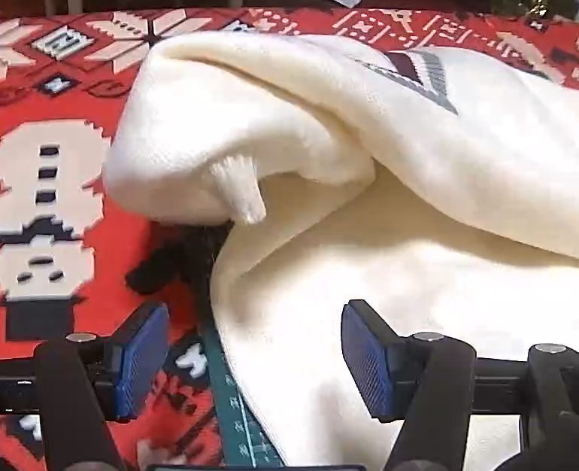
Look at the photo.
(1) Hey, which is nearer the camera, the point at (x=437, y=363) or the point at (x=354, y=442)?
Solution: point at (x=437, y=363)
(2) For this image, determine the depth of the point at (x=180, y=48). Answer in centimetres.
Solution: 17.5
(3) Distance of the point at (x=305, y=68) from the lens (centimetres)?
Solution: 17.8
